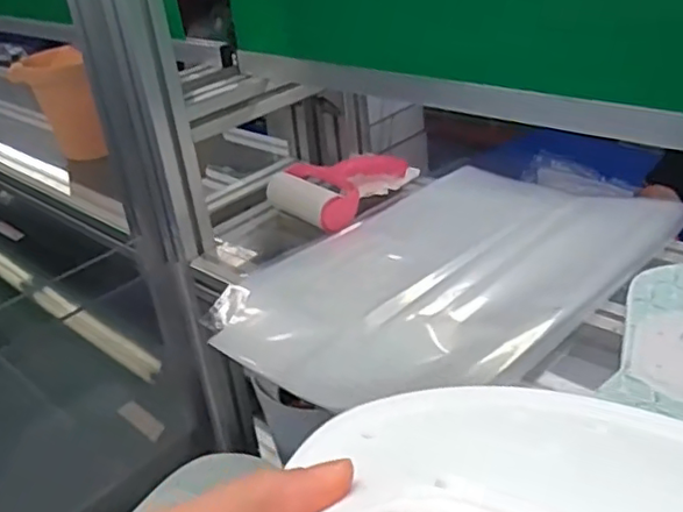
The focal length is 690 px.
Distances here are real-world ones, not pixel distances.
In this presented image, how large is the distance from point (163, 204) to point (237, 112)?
0.123 m

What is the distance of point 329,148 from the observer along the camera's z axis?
2.895 ft

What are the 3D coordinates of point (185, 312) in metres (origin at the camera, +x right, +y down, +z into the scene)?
(-0.178, 0.064, 0.784)

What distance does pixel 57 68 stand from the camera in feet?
3.246

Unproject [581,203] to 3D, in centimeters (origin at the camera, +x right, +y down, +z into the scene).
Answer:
(24.9, -5.5, 73.3)

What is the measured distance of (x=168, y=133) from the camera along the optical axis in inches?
26.11

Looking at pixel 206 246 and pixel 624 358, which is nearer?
pixel 624 358

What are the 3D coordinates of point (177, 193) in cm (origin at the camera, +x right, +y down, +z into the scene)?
(-16.6, -6.3, 69.5)

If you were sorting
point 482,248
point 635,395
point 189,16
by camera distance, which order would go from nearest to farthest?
point 635,395, point 482,248, point 189,16

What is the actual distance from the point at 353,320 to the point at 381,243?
0.387 ft

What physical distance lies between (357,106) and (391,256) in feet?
0.881

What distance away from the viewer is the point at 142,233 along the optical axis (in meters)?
0.770

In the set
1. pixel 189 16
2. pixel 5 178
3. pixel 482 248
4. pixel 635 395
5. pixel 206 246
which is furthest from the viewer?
pixel 5 178

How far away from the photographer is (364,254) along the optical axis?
2.232ft

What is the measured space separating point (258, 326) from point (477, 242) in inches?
8.89

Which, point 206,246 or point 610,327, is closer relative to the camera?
point 610,327

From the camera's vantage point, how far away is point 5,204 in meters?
2.559

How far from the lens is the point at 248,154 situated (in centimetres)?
134.2

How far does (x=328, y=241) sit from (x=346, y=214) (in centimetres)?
4.3

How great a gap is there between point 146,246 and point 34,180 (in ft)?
6.859

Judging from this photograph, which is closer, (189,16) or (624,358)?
(624,358)

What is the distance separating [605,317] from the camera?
1.920ft

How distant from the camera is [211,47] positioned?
820mm
